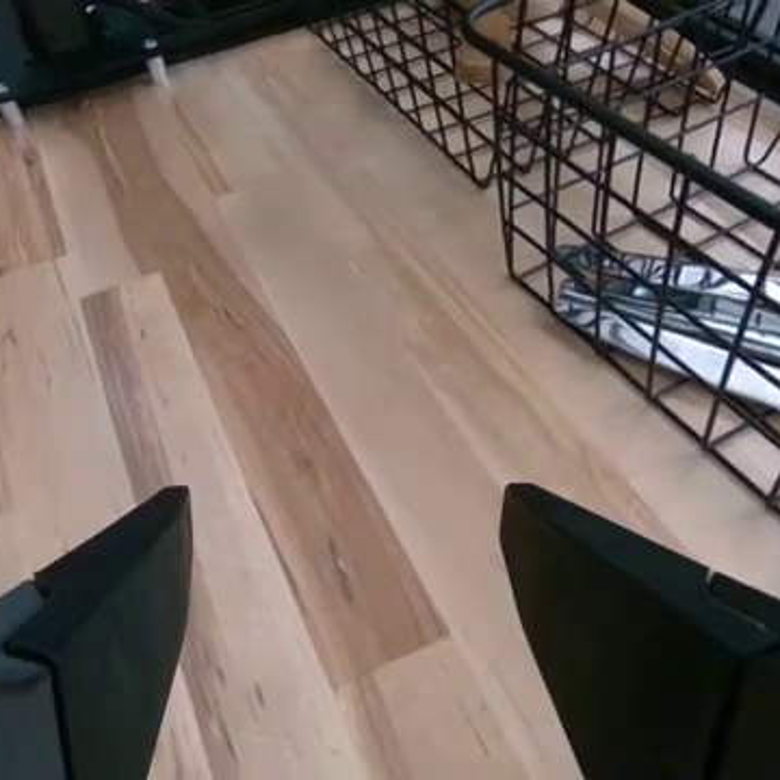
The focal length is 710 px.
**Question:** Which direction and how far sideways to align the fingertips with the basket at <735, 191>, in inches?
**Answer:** right: 3.9

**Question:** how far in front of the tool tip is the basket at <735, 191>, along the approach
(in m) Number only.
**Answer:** 0.086

